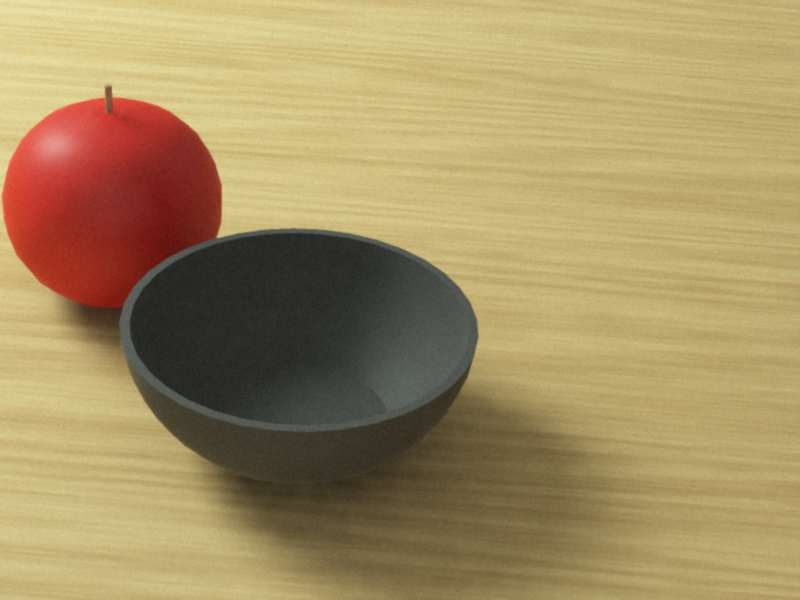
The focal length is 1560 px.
<question>Which of the spot at pixel (x=207, y=371) and the spot at pixel (x=339, y=136) is at the front, depth-wise?</question>
<answer>spot at pixel (x=207, y=371)</answer>
<question>What's the camera depth reading for the spot at pixel (x=50, y=177)? Report lengths in centimeters. Leave out the unit.</question>
<answer>51.0</answer>
<question>Taking 30 cm as the threshold, is the bowl at (x=298, y=351) beyond it from the camera? (yes/no)</question>
<answer>yes</answer>
<question>Let me know the depth of the spot at pixel (x=658, y=360). Report lengths in centimeters. Leave out the unit.</question>
<answer>54.3</answer>
<question>Q: distance between the spot at pixel (x=90, y=418) and the bowl at (x=298, y=351)? Report lengths in centimeters. Leave out the unit.</question>
<answer>7.2</answer>
<question>How far away does the spot at pixel (x=90, y=418) sit from the point where this was shot? Report lengths in centimeters. Leave out the unit.</question>
<answer>49.8</answer>
<question>What's the camera depth reading for the spot at pixel (x=113, y=148)? Report lengths in centimeters. Leave out the unit.</question>
<answer>51.1</answer>
